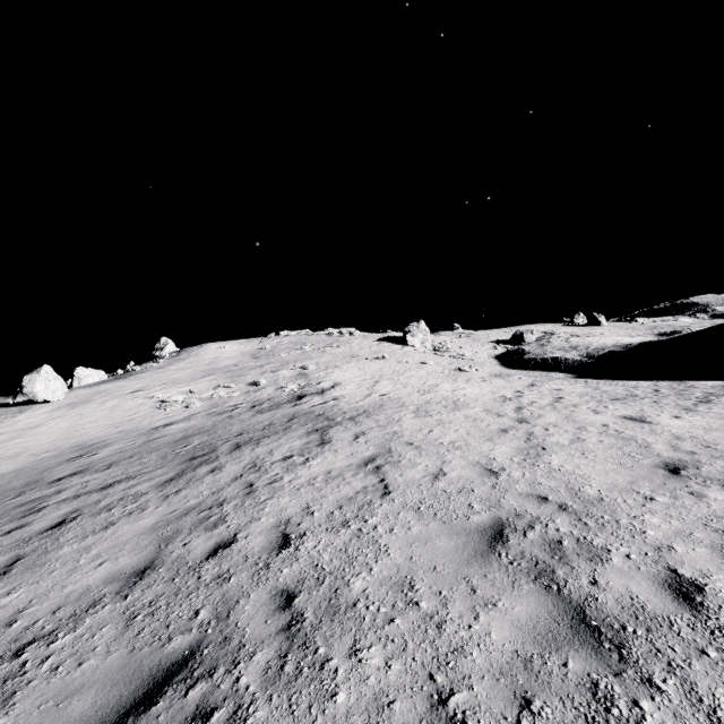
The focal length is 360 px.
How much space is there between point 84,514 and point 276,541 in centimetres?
554

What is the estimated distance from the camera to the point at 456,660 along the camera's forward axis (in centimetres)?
311

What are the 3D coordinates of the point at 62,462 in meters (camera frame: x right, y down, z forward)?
(-10.98, 3.68, 13.29)

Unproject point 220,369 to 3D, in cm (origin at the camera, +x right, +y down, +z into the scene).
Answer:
(-1351, 70, 3444)

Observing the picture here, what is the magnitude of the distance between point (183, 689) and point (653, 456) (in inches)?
339

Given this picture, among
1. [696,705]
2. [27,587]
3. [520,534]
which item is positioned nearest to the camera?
[696,705]

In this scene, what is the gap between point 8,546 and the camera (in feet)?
23.3

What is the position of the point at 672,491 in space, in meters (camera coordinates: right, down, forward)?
(4.82, 2.01, 5.62)

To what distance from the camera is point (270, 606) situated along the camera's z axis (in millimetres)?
4176

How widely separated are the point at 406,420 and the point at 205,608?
904cm

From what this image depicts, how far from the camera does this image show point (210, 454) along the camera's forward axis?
11203 mm

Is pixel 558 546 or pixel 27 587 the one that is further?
pixel 27 587

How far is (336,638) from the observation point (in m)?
3.54

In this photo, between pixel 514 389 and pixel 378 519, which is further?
pixel 514 389

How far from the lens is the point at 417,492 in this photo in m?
6.65

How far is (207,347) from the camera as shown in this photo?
48281 millimetres

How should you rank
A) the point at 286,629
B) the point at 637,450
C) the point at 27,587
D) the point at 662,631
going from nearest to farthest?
the point at 662,631 → the point at 286,629 → the point at 27,587 → the point at 637,450

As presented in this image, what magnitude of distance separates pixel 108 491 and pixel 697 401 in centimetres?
2049

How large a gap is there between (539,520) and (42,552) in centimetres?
858

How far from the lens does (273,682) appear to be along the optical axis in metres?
3.18

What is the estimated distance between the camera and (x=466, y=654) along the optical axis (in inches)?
124

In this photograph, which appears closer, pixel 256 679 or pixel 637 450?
pixel 256 679

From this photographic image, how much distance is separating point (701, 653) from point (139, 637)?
5418 millimetres
